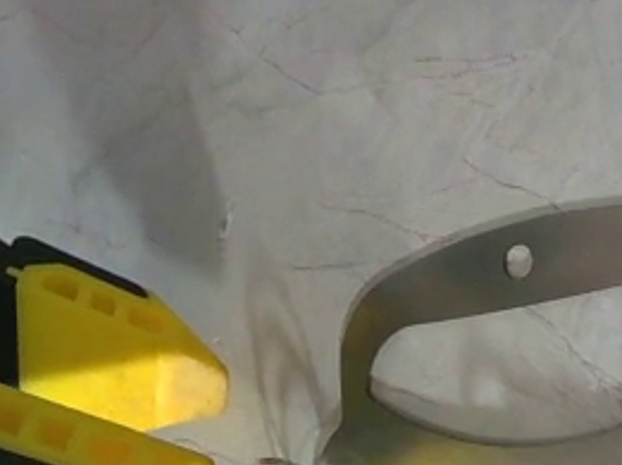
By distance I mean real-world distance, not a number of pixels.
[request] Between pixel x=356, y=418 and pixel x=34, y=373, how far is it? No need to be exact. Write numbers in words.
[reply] Nine centimetres
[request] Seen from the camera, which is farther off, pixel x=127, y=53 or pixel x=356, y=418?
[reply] Pixel x=127, y=53
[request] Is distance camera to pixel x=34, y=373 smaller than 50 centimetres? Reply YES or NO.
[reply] YES
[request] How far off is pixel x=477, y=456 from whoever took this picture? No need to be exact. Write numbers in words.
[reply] Twenty-two centimetres
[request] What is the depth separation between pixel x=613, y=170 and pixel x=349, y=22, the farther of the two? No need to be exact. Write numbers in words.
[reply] Six centimetres
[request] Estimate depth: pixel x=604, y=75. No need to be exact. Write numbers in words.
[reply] Twenty centimetres
